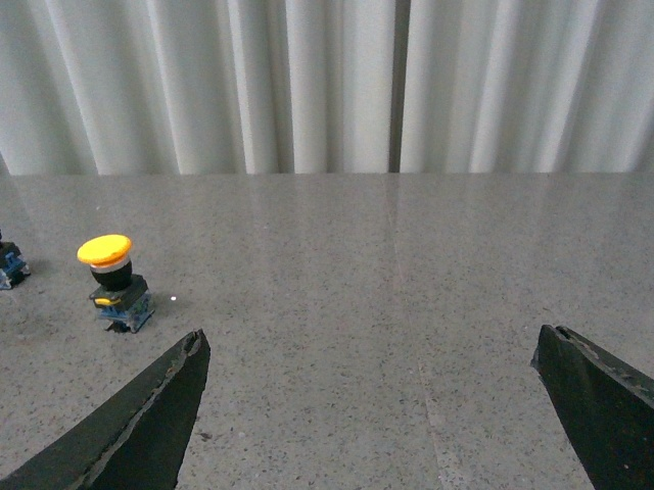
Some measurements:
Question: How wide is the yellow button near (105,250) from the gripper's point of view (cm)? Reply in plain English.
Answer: The breadth of the yellow button near (105,250) is about 3.9 cm.

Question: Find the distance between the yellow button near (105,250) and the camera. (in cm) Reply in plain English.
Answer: In this image, the depth of the yellow button near (105,250) is roughly 31.3 cm.

